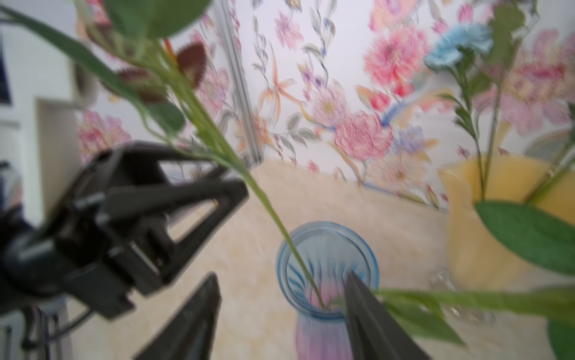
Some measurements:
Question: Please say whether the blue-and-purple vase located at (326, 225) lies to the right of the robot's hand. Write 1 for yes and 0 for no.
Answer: 1

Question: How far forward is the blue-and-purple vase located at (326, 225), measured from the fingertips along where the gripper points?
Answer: 12.2cm

